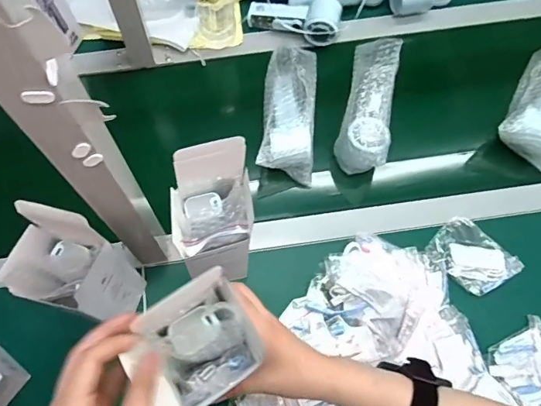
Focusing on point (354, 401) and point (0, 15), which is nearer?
point (0, 15)

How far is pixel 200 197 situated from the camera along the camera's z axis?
466 mm

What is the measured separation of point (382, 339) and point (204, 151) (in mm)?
339

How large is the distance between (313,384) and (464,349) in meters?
0.26

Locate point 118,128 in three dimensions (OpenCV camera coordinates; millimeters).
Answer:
(-315, -154, 881)

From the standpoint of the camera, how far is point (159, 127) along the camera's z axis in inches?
35.95

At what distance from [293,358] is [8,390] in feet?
1.14

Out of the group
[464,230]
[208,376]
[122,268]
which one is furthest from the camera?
[464,230]

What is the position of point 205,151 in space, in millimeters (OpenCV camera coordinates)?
(-61, -48, 402)

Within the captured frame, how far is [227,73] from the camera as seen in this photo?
848 millimetres

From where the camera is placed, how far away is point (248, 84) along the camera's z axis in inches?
34.68

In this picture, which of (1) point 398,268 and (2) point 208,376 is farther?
(1) point 398,268

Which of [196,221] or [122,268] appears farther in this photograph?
[122,268]

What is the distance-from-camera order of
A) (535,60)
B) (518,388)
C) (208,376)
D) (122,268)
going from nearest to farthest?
(208,376) < (122,268) < (518,388) < (535,60)

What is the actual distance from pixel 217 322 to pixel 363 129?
14.98 inches

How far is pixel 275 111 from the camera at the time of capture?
651 mm

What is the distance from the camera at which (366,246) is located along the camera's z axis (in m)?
0.62

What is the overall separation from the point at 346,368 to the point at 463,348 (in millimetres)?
228

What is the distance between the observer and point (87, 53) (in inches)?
27.88

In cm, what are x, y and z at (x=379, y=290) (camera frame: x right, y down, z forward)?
(13.5, 10.8, 55.6)

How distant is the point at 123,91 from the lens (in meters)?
0.83

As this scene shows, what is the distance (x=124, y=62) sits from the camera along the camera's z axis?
28.02 inches

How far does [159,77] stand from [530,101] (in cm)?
61.9
